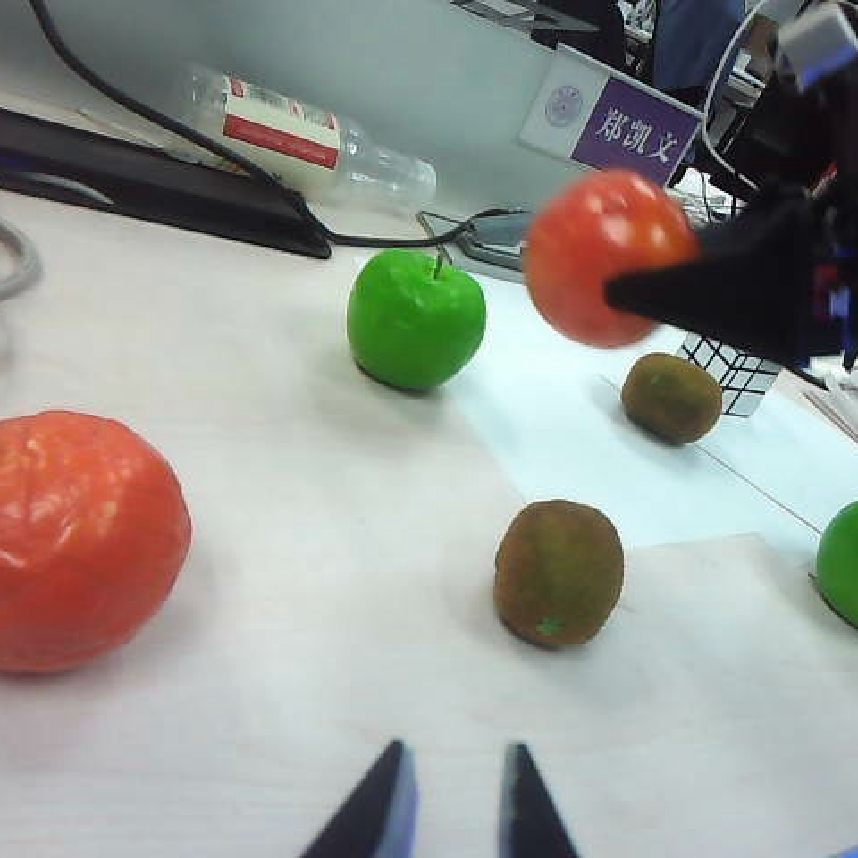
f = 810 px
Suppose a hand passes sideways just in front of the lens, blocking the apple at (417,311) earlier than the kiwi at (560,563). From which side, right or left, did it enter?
left
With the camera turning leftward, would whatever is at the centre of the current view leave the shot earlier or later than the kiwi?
later
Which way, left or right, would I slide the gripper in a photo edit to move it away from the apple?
right
